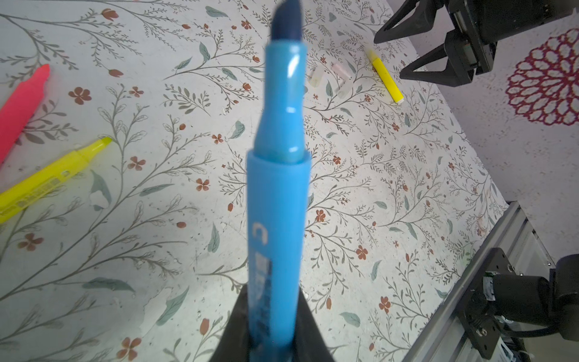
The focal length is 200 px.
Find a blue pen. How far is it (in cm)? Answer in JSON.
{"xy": [279, 204], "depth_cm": 4.3}
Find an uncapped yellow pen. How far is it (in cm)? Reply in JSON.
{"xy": [47, 182], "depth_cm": 15.6}
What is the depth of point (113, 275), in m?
0.162
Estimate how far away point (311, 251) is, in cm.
23.8
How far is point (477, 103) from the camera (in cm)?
51.0
